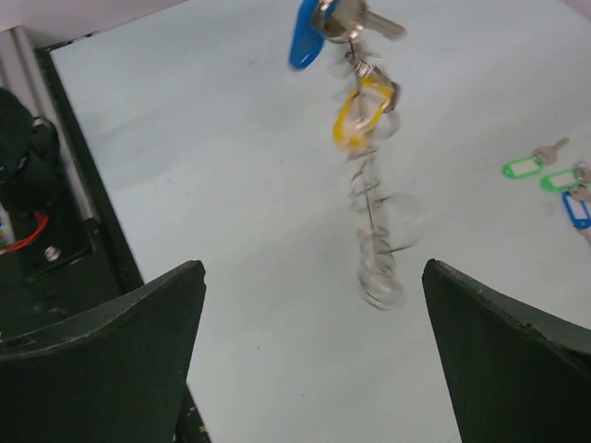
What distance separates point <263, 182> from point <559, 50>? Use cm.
Close to 45.5 cm.
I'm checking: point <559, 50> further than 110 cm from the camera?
No
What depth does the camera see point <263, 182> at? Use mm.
Point <263, 182> sits about 467 mm away.
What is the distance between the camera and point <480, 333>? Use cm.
It's about 9.7 cm away.
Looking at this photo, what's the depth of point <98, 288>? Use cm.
Roughly 41.6 cm from the viewpoint.
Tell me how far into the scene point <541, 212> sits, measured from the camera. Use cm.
It's about 43.0 cm away.
